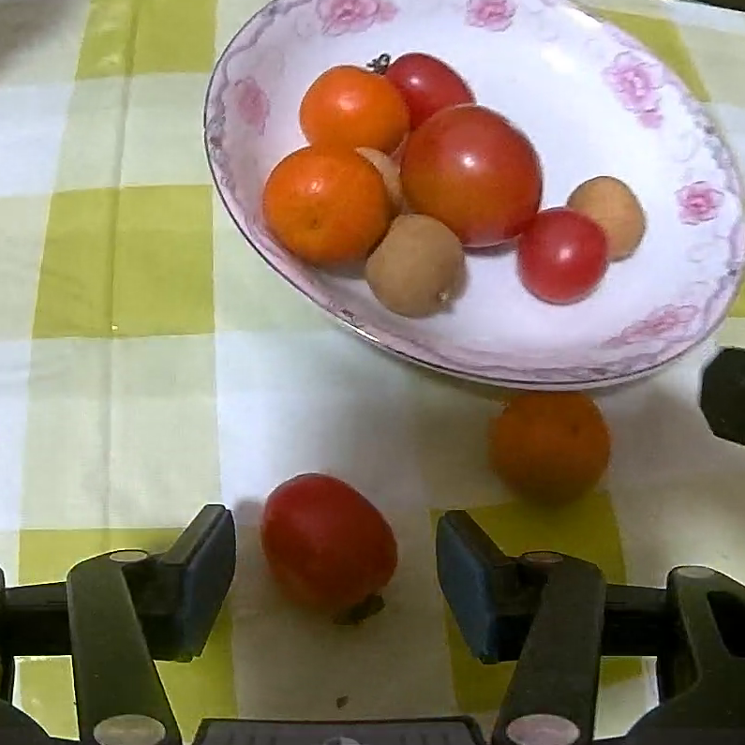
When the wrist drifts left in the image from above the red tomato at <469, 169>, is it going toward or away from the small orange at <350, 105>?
toward
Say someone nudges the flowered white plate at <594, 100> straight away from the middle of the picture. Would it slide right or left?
right
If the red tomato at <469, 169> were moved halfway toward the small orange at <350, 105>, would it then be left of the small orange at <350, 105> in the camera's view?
no
